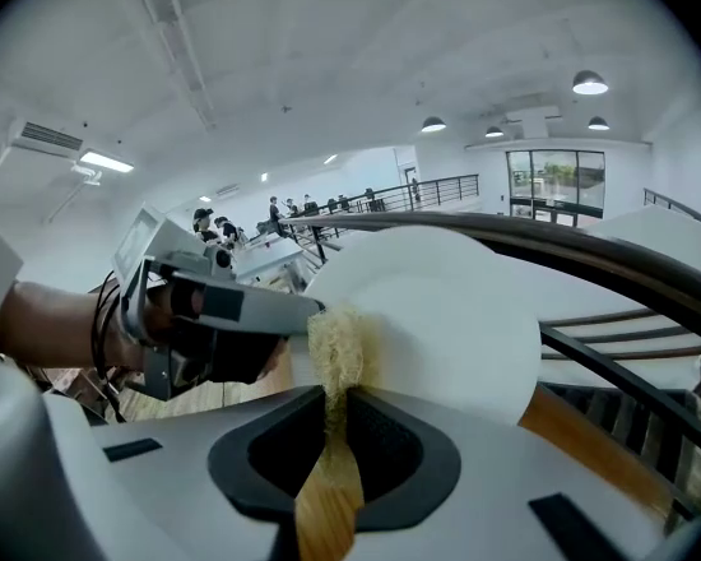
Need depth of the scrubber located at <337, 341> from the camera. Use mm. ~107 mm
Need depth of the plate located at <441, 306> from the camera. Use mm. ~106 mm
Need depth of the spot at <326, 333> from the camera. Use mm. ~109 mm
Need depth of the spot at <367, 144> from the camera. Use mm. ~4476 mm
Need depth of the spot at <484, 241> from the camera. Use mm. ~410 mm
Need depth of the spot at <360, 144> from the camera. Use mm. ~4421 mm
